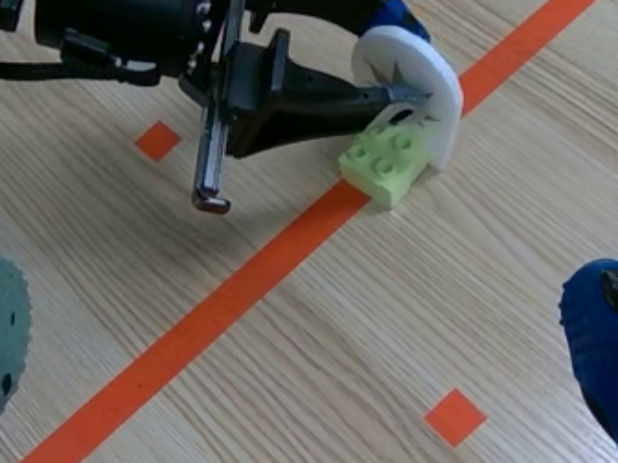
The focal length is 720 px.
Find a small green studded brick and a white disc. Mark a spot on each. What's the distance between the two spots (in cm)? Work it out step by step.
Small green studded brick: at (381, 164), depth ≈ 35.2 cm
White disc: at (390, 54), depth ≈ 31.2 cm
Offset across the image ≈ 4.2 cm
Depth offset = 35.2 − 31.2 = 4.0 cm
Total distance = √(offset across the image² + depth offset²) = √(4.2² + 4.0²) = 5.8 cm
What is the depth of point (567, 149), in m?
0.374
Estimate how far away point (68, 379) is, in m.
0.338
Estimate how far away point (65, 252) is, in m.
0.368
